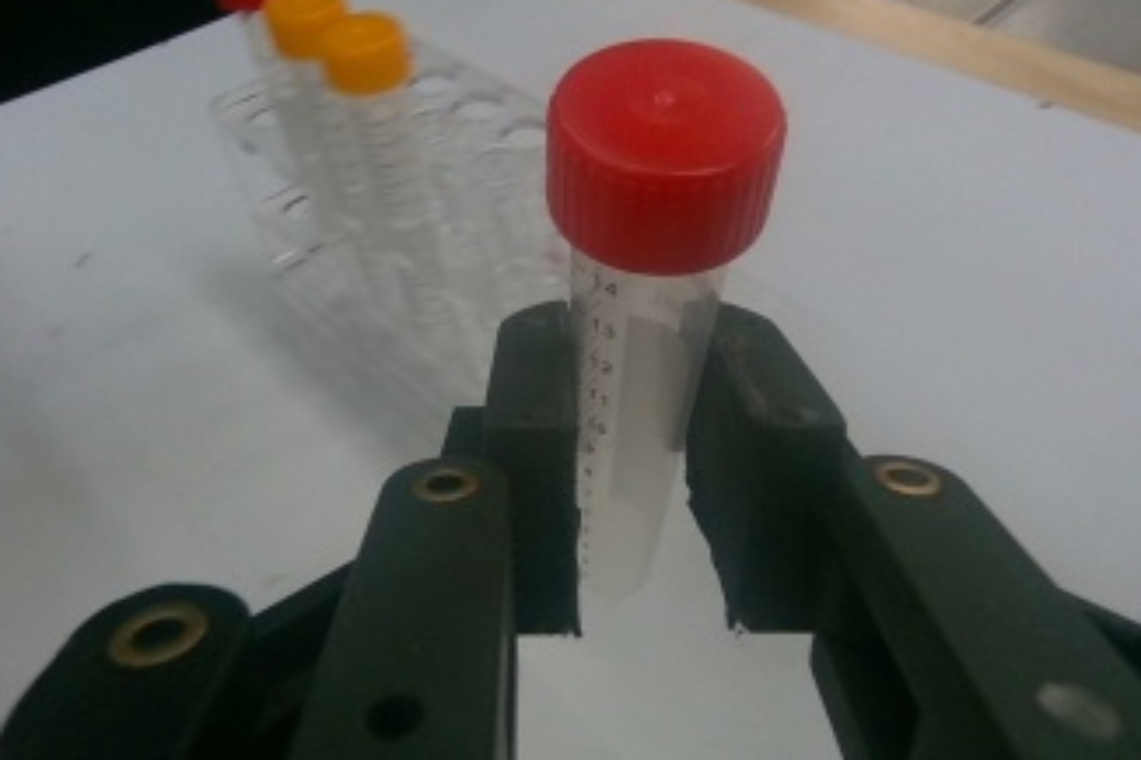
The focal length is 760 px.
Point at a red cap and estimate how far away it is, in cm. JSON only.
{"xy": [666, 113], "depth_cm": 6.2}
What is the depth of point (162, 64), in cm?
42.0
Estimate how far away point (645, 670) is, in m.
0.200
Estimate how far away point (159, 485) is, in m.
0.242
